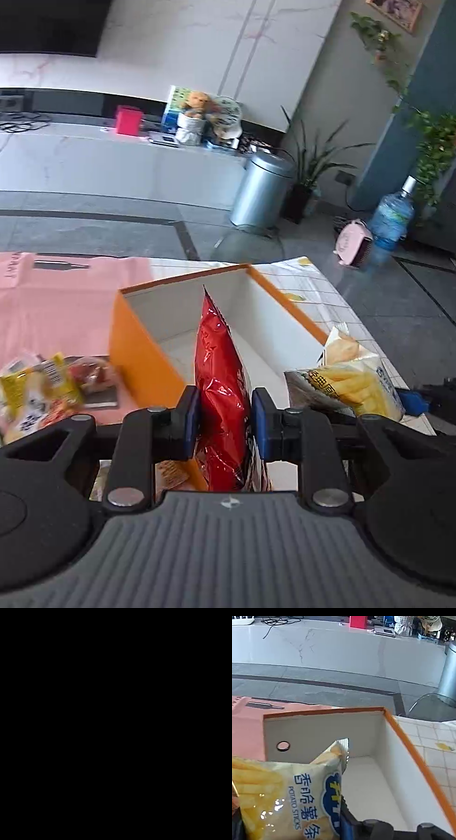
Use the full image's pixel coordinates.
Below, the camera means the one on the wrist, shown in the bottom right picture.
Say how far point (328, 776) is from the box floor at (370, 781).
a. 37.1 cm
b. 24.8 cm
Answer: a. 37.1 cm
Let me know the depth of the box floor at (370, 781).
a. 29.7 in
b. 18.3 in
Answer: b. 18.3 in
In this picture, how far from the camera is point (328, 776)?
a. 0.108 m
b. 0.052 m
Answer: a. 0.108 m
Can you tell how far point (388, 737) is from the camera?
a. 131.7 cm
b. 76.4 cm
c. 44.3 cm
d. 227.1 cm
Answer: c. 44.3 cm
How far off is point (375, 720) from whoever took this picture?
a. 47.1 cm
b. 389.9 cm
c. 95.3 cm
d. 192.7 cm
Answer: a. 47.1 cm
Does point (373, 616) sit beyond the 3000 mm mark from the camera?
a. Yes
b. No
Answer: b. No
